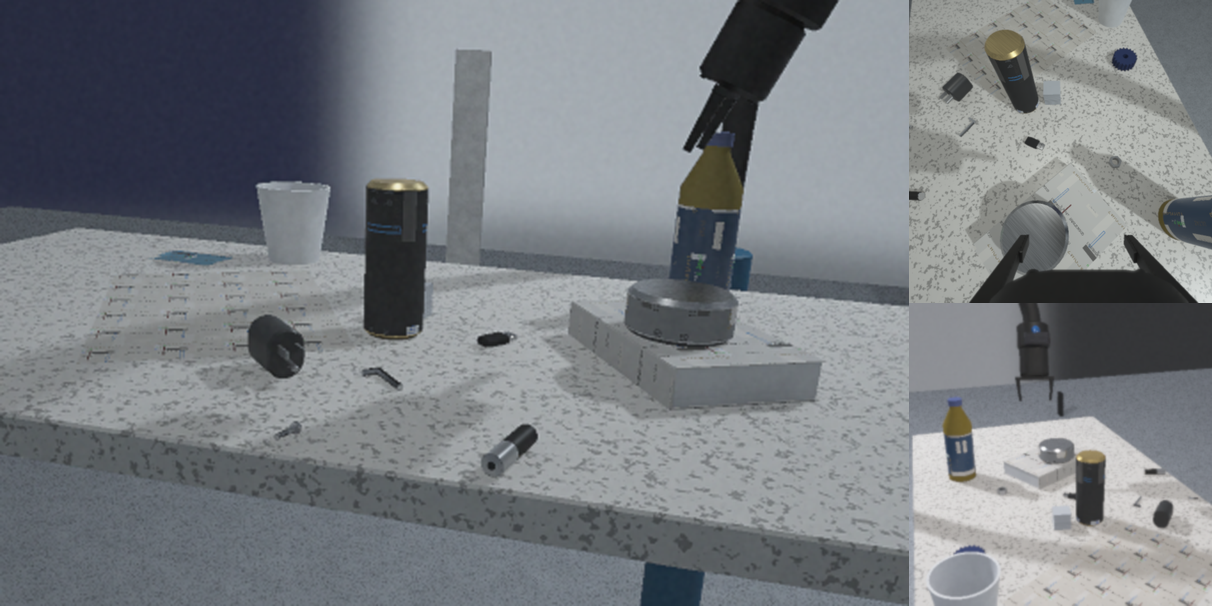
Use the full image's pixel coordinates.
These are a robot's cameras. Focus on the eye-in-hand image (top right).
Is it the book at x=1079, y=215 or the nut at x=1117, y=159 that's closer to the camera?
The closer one is the book.

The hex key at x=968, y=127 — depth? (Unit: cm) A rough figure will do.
It's 33 cm away.

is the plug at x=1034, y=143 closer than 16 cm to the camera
no

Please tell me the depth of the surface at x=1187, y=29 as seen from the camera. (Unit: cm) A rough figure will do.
Its depth is about 148 cm.

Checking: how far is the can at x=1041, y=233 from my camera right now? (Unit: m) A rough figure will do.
Roughly 0.21 m from the viewpoint.

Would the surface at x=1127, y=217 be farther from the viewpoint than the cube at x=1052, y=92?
no

